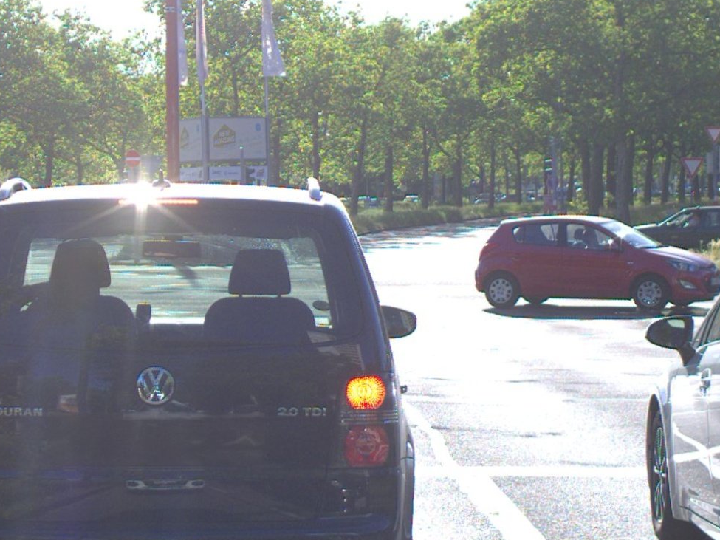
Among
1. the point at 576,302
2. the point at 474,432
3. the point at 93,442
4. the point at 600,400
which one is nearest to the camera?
the point at 93,442

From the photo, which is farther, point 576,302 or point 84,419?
point 576,302

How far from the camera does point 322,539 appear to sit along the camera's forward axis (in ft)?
26.0

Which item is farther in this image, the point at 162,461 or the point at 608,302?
the point at 608,302

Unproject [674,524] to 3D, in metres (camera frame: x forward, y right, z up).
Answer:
(12.07, 1.49, -1.19)

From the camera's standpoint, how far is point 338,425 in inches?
317

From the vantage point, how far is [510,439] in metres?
17.3

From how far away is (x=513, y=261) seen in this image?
41391mm

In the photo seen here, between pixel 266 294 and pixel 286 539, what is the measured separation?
783mm

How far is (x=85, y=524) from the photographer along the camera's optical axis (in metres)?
8.01

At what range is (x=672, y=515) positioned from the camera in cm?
1199

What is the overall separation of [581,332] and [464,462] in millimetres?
18450

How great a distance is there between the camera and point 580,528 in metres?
12.5

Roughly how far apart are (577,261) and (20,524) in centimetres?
3324

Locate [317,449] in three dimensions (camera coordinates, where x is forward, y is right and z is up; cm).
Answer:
(804, -13, -57)

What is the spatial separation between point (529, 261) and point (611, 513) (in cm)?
2816

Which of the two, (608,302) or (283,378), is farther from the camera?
(608,302)

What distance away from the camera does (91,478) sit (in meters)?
8.01

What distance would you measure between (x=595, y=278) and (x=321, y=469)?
3299 cm

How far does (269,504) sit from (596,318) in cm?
2985

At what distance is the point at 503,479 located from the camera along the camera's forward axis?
1469cm

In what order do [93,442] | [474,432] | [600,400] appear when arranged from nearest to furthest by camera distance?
1. [93,442]
2. [474,432]
3. [600,400]

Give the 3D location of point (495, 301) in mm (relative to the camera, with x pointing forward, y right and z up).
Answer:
(41574, 2225, -519)
